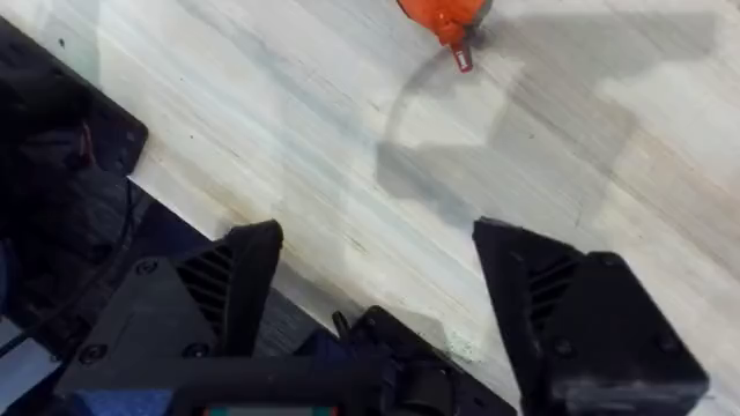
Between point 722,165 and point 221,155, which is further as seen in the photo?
point 221,155

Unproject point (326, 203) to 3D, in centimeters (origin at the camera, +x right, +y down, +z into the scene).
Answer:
(-4.8, 0.2, 42.3)

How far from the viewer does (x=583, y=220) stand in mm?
367

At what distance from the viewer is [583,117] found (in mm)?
337

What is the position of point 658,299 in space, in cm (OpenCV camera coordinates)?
(25.3, 8.8, 37.7)

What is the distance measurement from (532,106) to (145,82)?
0.368 meters

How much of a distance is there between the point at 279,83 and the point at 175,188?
0.579ft

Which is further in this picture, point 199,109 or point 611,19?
point 199,109

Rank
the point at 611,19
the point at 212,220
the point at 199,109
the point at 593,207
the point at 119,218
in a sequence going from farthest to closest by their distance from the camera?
the point at 119,218 > the point at 212,220 > the point at 199,109 > the point at 593,207 > the point at 611,19

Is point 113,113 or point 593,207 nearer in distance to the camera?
point 593,207

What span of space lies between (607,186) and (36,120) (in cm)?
51.8

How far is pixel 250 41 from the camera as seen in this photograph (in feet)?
1.248

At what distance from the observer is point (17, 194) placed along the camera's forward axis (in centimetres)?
168.7

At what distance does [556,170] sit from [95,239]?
1881 millimetres

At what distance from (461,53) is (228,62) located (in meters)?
0.213

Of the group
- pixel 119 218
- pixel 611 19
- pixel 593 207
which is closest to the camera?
pixel 611 19

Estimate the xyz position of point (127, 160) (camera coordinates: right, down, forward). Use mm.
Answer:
(-262, -44, 447)

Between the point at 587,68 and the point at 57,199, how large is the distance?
1968 mm

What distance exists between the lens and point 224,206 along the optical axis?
45.4 cm

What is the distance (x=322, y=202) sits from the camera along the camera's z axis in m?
0.423

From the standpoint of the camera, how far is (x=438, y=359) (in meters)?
0.450

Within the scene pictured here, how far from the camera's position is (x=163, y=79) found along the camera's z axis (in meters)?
0.415

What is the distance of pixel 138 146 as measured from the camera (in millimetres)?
442
